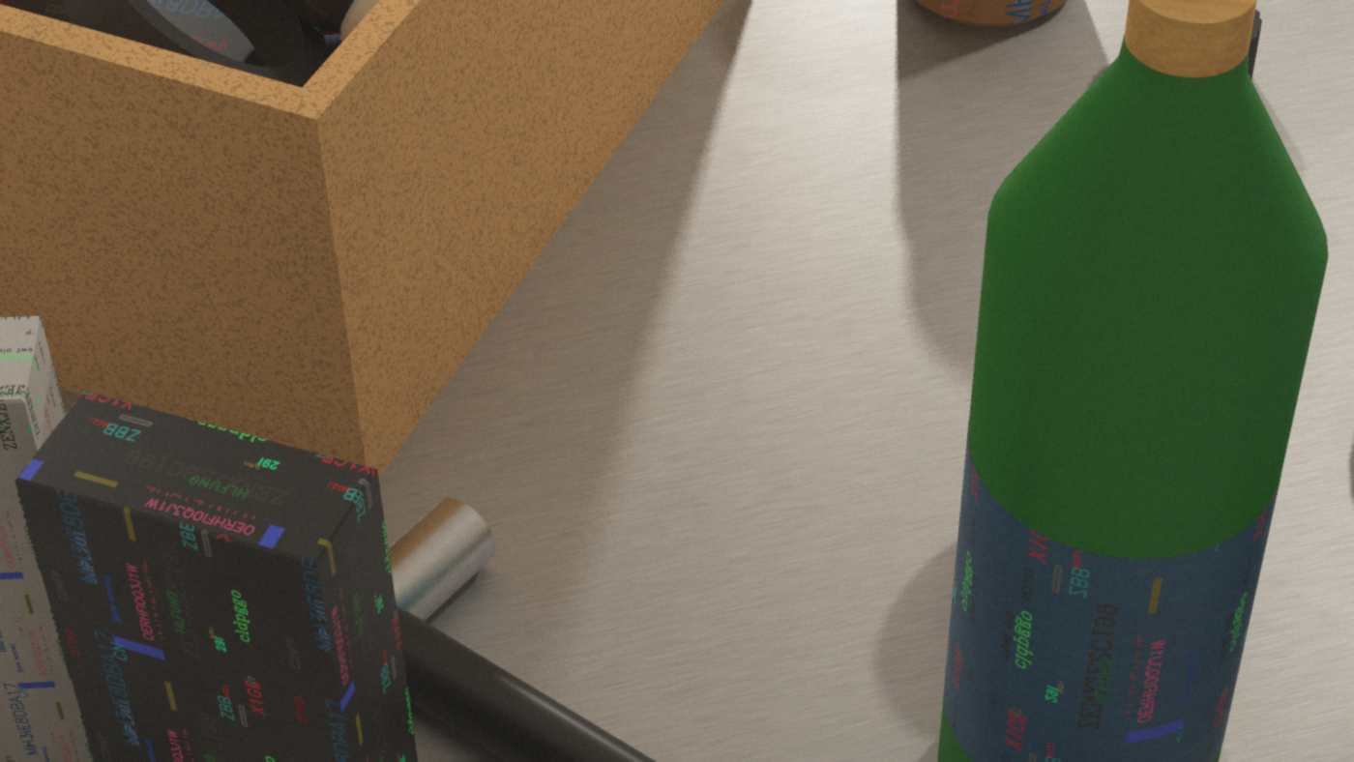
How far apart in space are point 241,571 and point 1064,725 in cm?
24.2

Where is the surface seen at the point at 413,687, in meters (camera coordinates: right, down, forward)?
(-0.086, 0.100, 0.837)

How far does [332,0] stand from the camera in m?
0.90

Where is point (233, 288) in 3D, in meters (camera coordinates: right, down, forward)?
(-0.153, -0.032, 0.880)

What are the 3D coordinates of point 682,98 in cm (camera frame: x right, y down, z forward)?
(0.2, -12.0, 108.6)

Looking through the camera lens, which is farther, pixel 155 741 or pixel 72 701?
pixel 72 701

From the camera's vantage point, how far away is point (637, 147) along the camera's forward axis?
1.06 m

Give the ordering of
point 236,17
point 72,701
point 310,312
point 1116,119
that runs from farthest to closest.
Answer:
1. point 236,17
2. point 310,312
3. point 72,701
4. point 1116,119

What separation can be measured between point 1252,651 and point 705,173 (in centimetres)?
31.4

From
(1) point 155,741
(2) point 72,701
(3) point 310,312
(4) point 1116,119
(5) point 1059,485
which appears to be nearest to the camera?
(4) point 1116,119

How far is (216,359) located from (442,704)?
164 mm

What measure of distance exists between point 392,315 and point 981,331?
0.28m

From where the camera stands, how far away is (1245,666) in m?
0.86

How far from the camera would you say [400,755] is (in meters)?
0.76

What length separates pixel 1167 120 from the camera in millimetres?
619

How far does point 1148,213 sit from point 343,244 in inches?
12.49

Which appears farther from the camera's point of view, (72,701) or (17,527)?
(72,701)

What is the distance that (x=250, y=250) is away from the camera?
2.832 feet

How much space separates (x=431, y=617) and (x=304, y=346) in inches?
4.08

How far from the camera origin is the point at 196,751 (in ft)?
2.46

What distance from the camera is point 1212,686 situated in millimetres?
743

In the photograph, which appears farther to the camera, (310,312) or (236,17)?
(236,17)

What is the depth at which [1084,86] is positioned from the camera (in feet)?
3.57
